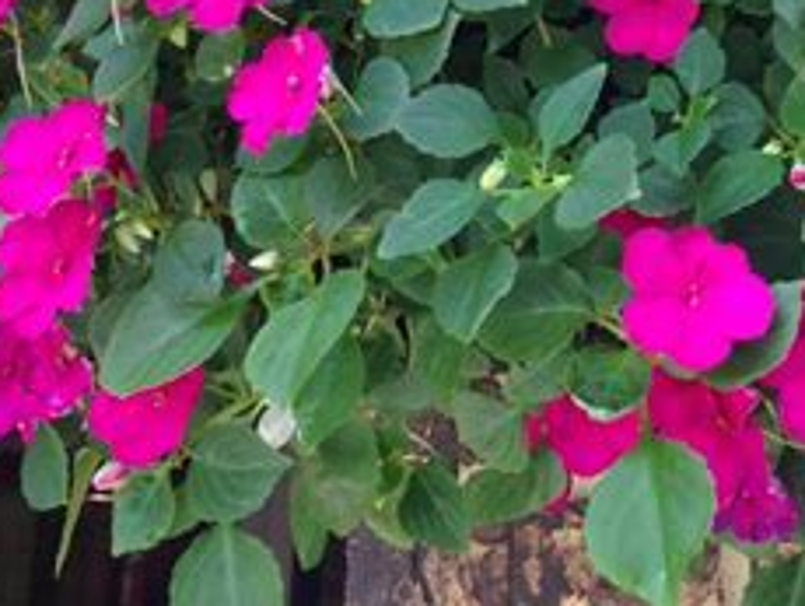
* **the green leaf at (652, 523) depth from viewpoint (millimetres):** 953
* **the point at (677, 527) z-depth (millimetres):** 952
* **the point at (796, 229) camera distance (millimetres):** 1023
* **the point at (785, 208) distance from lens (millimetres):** 1028
